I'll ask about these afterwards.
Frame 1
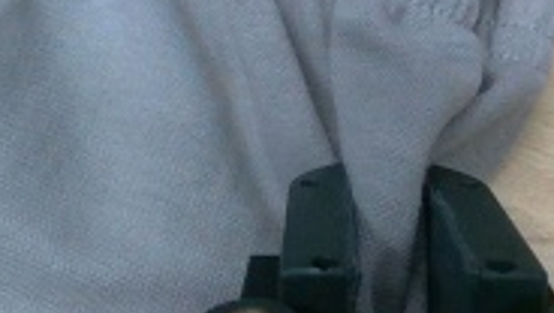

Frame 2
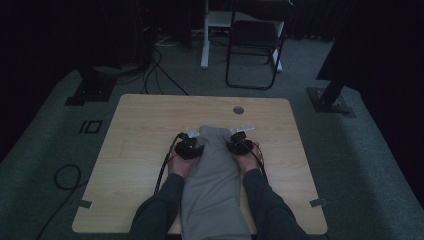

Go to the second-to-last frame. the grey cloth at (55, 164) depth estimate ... 4.0 in
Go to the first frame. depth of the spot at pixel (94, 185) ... 4.0 in
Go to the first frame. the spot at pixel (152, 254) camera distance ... 3.8 in
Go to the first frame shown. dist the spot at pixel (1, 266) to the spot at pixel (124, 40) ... 1.7 in
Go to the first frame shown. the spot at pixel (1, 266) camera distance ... 3.8 in
